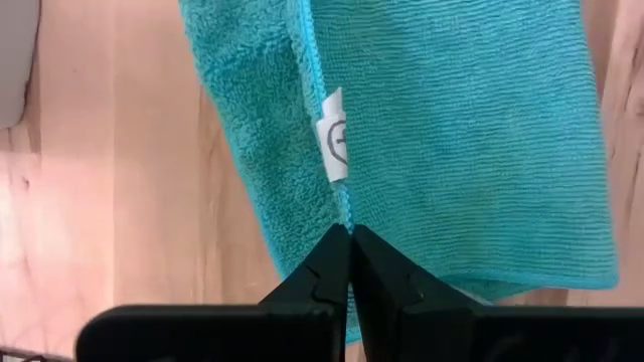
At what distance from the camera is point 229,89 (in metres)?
0.14

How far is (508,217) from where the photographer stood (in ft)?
0.43

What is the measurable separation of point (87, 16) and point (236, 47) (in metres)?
0.09

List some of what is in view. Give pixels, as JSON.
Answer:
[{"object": "white label", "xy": [334, 149]}]

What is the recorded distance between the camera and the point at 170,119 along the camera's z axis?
0.17 metres

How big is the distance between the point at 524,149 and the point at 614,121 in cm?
4.5

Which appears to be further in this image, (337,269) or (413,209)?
(413,209)

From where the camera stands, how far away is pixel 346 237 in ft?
0.30

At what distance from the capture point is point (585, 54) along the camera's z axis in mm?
123

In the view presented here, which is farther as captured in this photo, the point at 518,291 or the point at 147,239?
the point at 147,239

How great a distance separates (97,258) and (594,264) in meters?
0.24

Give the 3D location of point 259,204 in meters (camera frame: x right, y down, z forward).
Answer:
(-0.029, 0.009, 0.143)

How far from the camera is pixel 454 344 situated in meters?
0.04

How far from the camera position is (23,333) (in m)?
0.19

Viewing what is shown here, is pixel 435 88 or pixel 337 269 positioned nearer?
pixel 337 269

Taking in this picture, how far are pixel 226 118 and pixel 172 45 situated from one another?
2.17 inches

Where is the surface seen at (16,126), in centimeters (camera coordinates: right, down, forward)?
(-17.0, -3.2, 17.8)

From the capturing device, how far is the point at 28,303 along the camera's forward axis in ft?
0.62
